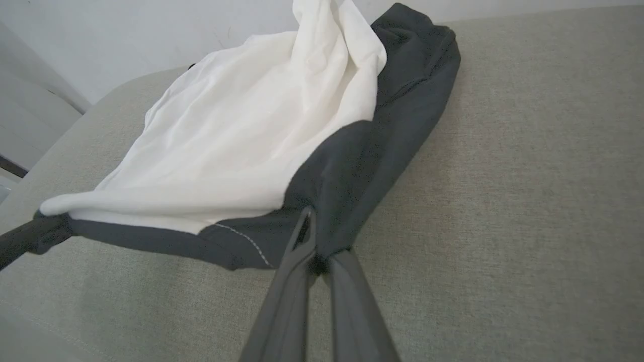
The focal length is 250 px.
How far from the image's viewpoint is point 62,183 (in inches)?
12.75

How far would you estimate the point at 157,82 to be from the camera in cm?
42.2

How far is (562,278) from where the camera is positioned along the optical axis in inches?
5.24

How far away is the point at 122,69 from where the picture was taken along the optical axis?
2.417ft

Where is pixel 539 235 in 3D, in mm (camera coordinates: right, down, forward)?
(134, 34, 146)

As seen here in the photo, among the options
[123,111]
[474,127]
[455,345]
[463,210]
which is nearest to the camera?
[455,345]

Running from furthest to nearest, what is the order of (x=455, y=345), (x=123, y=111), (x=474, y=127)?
(x=123, y=111) → (x=474, y=127) → (x=455, y=345)

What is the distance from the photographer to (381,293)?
15.5cm

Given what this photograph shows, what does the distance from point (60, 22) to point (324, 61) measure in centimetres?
87.0

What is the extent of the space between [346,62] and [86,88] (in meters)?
1.049

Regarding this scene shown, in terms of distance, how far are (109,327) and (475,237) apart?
11.72 inches

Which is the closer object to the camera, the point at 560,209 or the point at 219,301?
the point at 560,209

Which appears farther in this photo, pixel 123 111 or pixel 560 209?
pixel 123 111

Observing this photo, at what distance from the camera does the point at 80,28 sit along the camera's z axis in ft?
2.103

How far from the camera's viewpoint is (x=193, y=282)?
195 mm

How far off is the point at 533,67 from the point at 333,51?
0.645 feet

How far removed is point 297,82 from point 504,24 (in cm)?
25.3

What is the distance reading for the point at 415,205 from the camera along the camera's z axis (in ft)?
0.568

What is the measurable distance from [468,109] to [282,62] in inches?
8.70

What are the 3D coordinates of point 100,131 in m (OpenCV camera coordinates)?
(-0.351, -0.077, 0.384)

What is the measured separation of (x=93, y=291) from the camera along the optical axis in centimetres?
22.1

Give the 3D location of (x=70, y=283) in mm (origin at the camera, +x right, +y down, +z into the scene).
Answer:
(-247, 103, 233)
